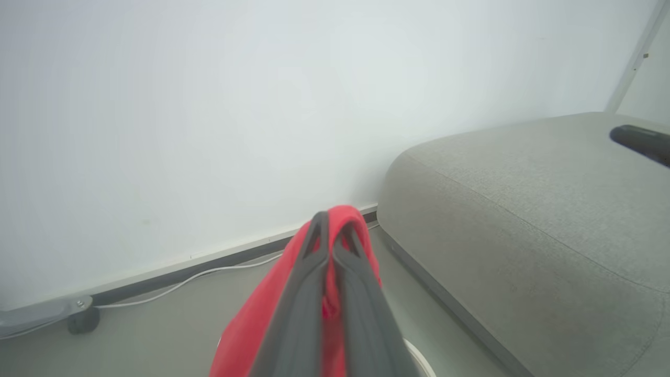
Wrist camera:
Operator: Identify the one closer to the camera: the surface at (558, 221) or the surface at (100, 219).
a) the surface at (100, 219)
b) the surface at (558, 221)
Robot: b) the surface at (558, 221)
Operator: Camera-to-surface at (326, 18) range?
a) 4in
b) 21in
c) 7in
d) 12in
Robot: b) 21in
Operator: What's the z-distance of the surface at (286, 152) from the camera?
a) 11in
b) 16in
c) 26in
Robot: c) 26in
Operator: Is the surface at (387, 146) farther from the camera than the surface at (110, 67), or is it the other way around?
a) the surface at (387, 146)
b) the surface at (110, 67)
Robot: a) the surface at (387, 146)
